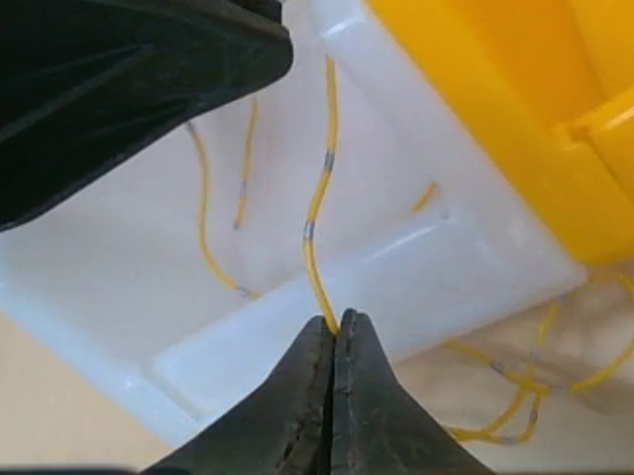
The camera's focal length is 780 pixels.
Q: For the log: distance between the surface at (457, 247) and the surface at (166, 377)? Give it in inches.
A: Around 3.4 in
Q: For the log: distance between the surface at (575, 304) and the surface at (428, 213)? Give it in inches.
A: Around 1.9 in
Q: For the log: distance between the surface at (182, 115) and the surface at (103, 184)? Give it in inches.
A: Around 2.3 in
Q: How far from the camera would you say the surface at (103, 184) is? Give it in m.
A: Around 0.215 m
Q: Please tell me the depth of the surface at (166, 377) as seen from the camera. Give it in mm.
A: Around 193 mm
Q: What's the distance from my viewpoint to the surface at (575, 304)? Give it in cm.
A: Around 17.1 cm
